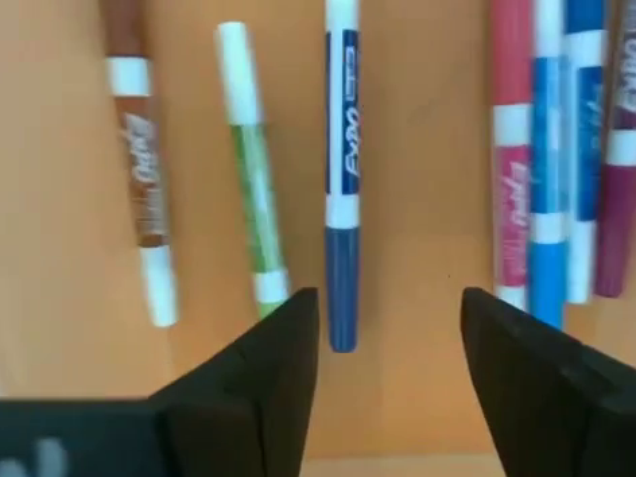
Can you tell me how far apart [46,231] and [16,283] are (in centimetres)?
2.5

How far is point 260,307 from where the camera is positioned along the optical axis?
0.159m

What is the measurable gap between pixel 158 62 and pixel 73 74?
29mm

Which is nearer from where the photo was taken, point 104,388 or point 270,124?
point 270,124

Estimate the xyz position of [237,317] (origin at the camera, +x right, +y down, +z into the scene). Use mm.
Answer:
(-29, 29, 165)

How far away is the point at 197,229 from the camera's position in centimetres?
15.6

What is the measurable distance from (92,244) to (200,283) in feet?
0.132

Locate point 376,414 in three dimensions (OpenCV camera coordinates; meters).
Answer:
(0.024, 0.071, 0.175)

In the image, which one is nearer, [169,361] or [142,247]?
[142,247]

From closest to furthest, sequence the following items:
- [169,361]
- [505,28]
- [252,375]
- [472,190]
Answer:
[252,375]
[505,28]
[472,190]
[169,361]

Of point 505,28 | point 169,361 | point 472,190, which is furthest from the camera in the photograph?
point 169,361

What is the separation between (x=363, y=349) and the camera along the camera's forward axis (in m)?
0.167

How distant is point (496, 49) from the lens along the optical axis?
0.428 ft

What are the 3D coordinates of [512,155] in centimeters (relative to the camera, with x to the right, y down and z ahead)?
(6.1, -2.6, 13.3)

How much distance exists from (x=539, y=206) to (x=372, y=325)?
7.2cm

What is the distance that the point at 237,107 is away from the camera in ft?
0.456

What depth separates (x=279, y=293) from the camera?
0.154 meters

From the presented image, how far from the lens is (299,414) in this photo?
89 mm

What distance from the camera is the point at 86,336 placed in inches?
6.75

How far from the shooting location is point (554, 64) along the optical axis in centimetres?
12.5

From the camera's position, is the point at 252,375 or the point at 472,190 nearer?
the point at 252,375

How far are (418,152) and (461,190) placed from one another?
2.0 centimetres

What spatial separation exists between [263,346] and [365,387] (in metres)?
0.110
